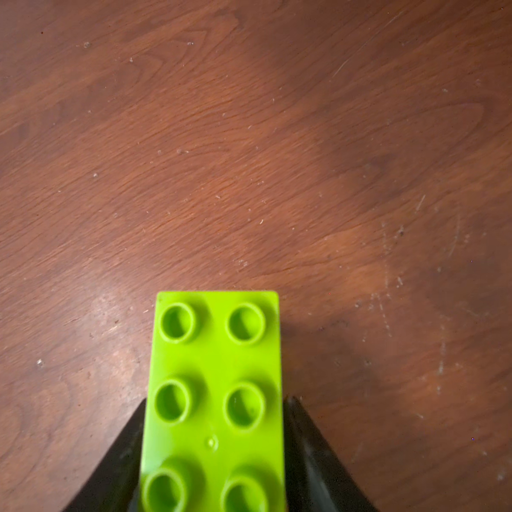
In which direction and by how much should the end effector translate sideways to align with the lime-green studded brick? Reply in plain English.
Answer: The sideways correction needed to align the end effector with the lime-green studded brick is 2 millimetres to the left.
